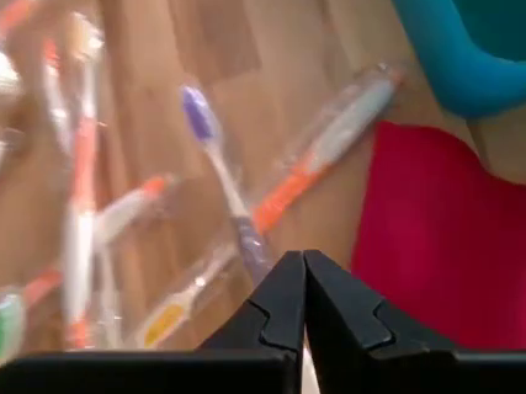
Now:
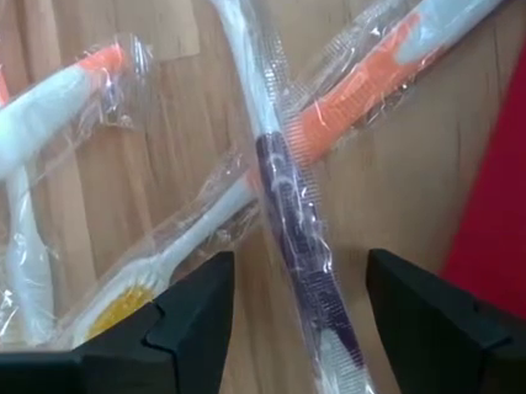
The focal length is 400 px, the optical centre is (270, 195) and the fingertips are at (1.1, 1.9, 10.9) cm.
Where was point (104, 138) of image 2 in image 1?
[152, 226]
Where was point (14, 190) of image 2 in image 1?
[103, 259]
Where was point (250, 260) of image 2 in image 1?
[237, 290]
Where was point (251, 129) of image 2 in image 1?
[230, 214]
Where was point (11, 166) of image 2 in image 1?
[103, 246]
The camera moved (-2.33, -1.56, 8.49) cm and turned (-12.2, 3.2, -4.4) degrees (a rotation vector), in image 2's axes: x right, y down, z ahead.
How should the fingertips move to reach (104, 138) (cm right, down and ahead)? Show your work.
In image 1: (152, 226)
Lens distortion: small
With the camera's turn undone = (152, 226) rotated by (12.2, -3.2, 4.4) degrees = (127, 130)
Shift in x = 127 - 104 = 23 px
Pixels from centre = 127 - 270 = -143 px
Depth = (focal length * move right - pixels from centre * move ahead) / shift = (400 * (-2.33) - (-143) * 8.49) / 23 = (-932 - (-1214.07)) / 23 = 282.07 / 23 = 12.3 cm
Right of the camera = (x - centre x) * depth / focal length = (104 - 270) * 12.3 / 400 = -5.1 cm
Down from the camera = (y - centre y) * depth / focal length = (138 - 195) * 12.3 / 400 = -1.8 cm
Offset = (right, down, depth) - fingertips = (-5.1, -1.8, 12.3) - (1.1, 1.9, 10.9) = (-6.2, -3.7, 1.4) cm
Would closing now pinch that exact spot? no
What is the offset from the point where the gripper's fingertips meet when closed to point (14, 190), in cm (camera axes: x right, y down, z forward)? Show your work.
In image 1: (103, 259)
Lens distortion: small
With the camera's turn undone = (103, 259) rotated by (12.2, -3.2, 4.4) degrees = (76, 160)
Shift in x = 76 - 14 = 62 px
Pixels from centre = 76 - 270 = -194 px
Depth = (focal length * move right - pixels from centre * move ahead) / shift = (400 * (-2.33) - (-194) * 8.49) / 62 = (-932 - (-1647.06)) / 62 = 715.06 / 62 = 11.5 cm
Right of the camera = (x - centre x) * depth / focal length = (14 - 270) * 11.5 / 400 = -7.4 cm
Down from the camera = (y - centre y) * depth / focal length = (190 - 195) * 11.5 / 400 = -0.1 cm
Offset = (right, down, depth) - fingertips = (-7.4, -0.1, 11.5) - (1.1, 1.9, 10.9) = (-8.5, -2.0, 0.6) cm
Would closing now pinch that exact spot? no
